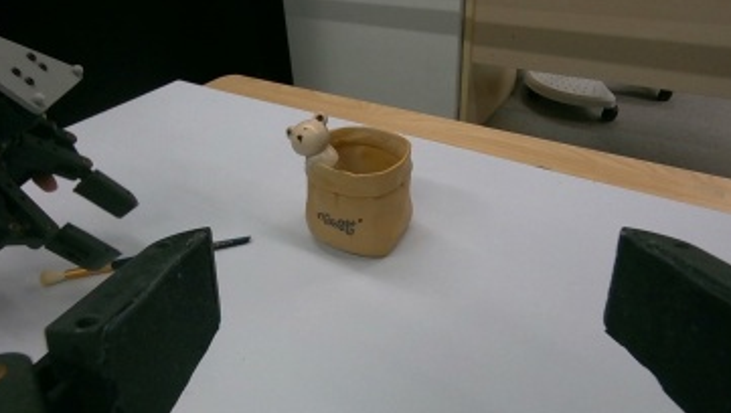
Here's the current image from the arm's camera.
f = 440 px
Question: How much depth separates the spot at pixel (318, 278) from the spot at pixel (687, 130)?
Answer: About 1339 mm.

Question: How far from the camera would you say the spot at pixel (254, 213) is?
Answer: I'd estimate 396 mm.

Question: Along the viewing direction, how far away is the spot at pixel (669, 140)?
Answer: It's 1610 mm away.

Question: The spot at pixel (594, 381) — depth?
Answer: I'd say 242 mm.

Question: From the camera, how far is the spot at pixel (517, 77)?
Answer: Around 2049 mm.

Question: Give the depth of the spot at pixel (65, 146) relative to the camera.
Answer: Approximately 317 mm.

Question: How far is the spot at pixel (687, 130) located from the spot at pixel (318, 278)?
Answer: Close to 1874 mm.

